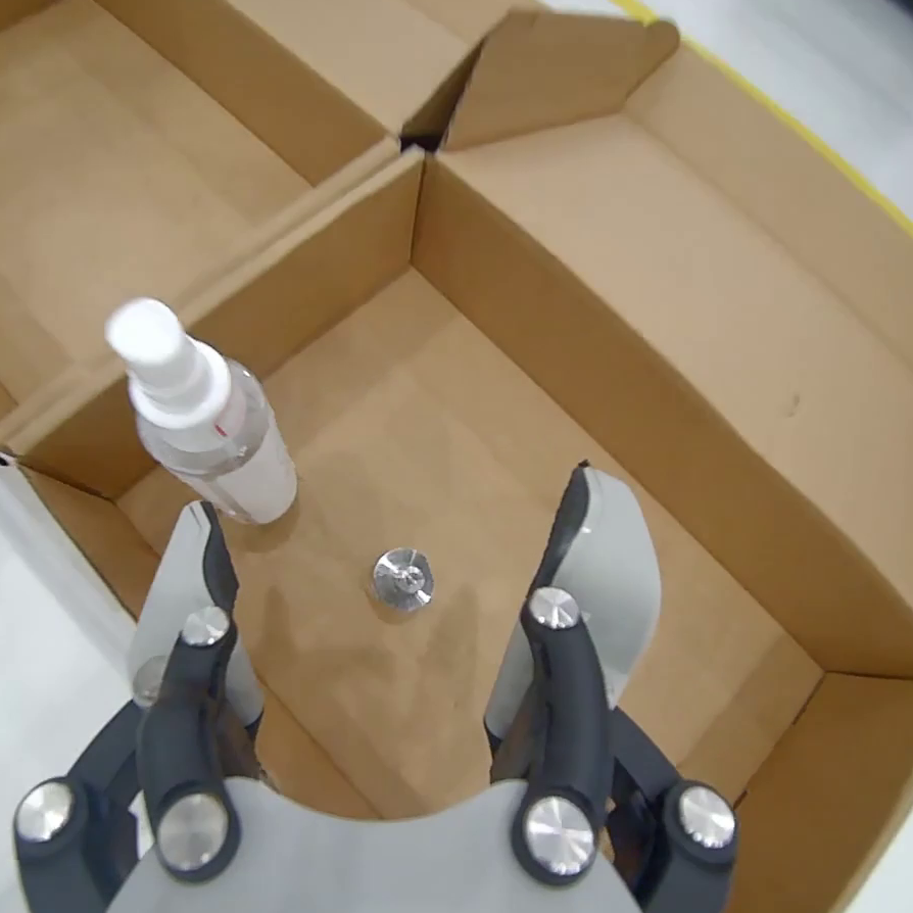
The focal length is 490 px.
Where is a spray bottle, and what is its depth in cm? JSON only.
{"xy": [210, 426], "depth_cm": 13.3}
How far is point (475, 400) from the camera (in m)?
0.255
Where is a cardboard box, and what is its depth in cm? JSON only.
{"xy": [681, 285], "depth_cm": 22.2}
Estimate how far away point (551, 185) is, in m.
0.227
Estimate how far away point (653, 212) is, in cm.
24.8
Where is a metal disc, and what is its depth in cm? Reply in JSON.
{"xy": [402, 579], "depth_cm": 22.1}
